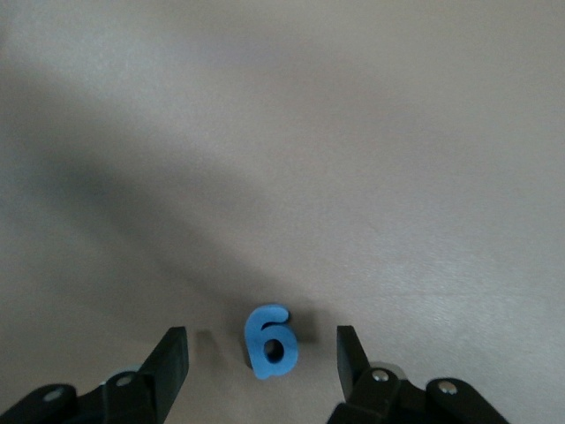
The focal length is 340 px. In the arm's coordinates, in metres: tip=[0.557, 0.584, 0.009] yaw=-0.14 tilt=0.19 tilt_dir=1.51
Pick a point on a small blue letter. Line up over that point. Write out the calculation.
Small blue letter: pixel (271, 340)
Going straight down, the gripper lands at: (262, 336)
Error right in the picture: about 0.005 m
Error up in the picture: about -0.003 m
Picture right, in the arm's axes = (cos(yaw), sin(yaw)) = (cos(-0.14), sin(-0.14)) = (0.990, -0.140)
Picture up, in the arm's axes = (-sin(yaw), cos(yaw)) = (0.140, 0.990)
Move = error right * picture right + error up * picture up = 0.005 * (0.990, -0.140) + (-0.003) * (0.140, 0.990) = (0.005, -0.004) m
Goal = tip + move = (0.557, 0.584) + (0.005, -0.004) = (0.562, 0.580) m
Distance to move = sqrt(0.005^2 + (-0.004)^2) = 0.006 m
Lined up before moving (within 0.02 m)? 0.006 < 0.02, so yes
